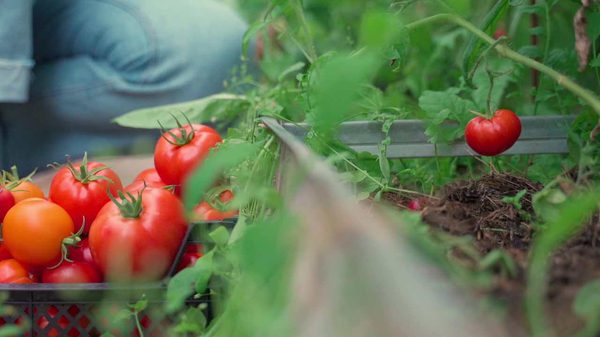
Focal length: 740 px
Which is further into the scene, the ripe red tomato seen at [138, 236] or the spot at pixel [384, 267]? Reply in plain English.
Of the ripe red tomato seen at [138, 236] and the spot at pixel [384, 267], the one sitting further away is the ripe red tomato seen at [138, 236].
Camera-to-tomato stem seen at [70, 244] range? Reply in plain English.
The tomato stem seen at [70, 244] has a depth from the camera of 65.9 cm.
Depth of the spot at pixel [548, 161] from the viewer? Reply in plain English.
The scene depth at the spot at pixel [548, 161] is 77.6 cm.
What depth does the camera see the spot at pixel [190, 161] at? Reply in plain English.
From the viewpoint of this photo, the spot at pixel [190, 161] is 72.2 cm away.
